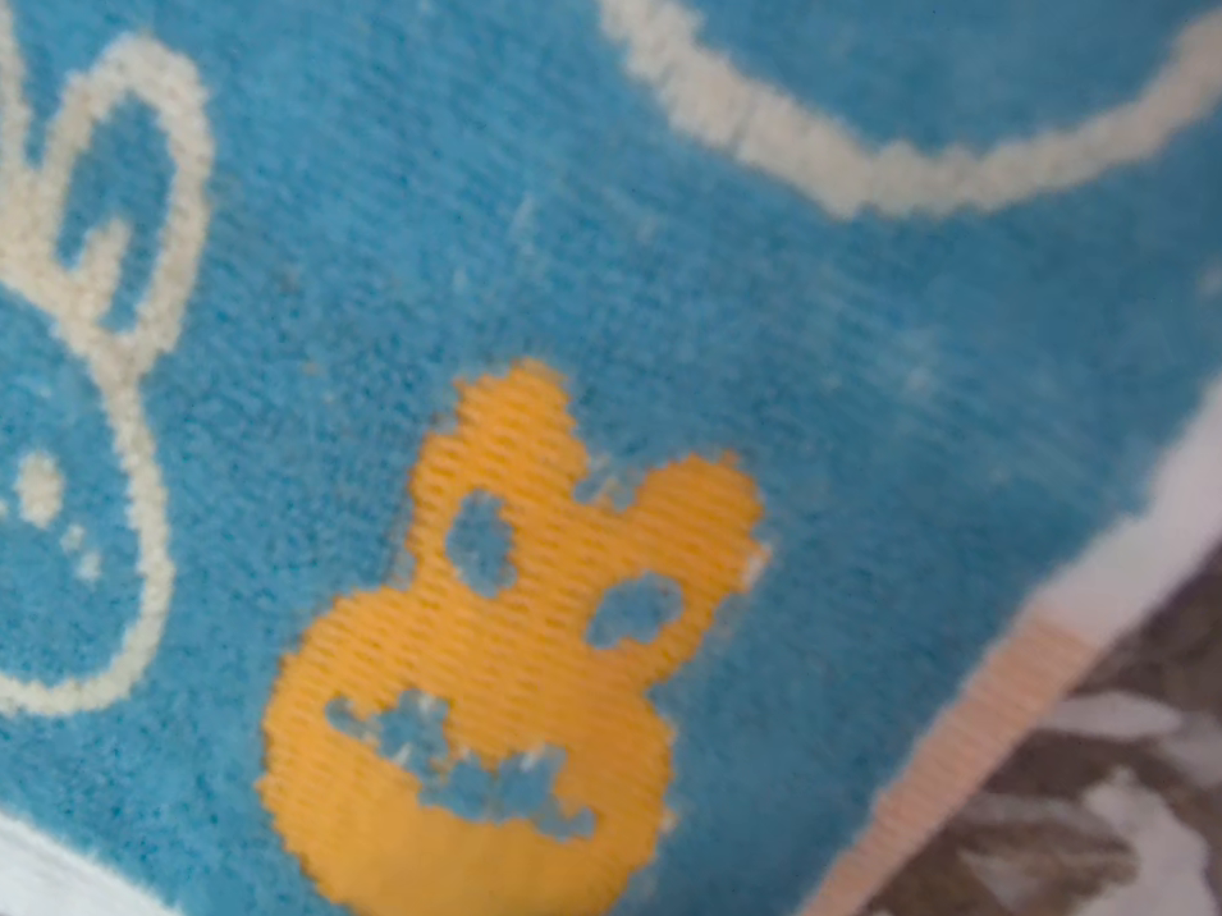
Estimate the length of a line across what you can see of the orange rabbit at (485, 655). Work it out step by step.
Physical size ≈ 3.4 cm
Opposite edges: (353, 592), (674, 746)
Size in the image = √((674 − 353)² + (746 − 592)²) = 356 px
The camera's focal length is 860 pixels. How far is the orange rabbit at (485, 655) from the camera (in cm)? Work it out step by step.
Distance = focal length × physical size / size in the image = 860 × 3.4 / 356 = 8.2 cm
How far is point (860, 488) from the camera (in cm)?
7.2
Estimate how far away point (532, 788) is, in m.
0.086
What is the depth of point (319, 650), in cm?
8.6
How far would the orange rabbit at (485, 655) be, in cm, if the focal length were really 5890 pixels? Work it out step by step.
Distance = focal length × physical size / size in the image = 5890 × 3.4 / 356 = 56.3 cm
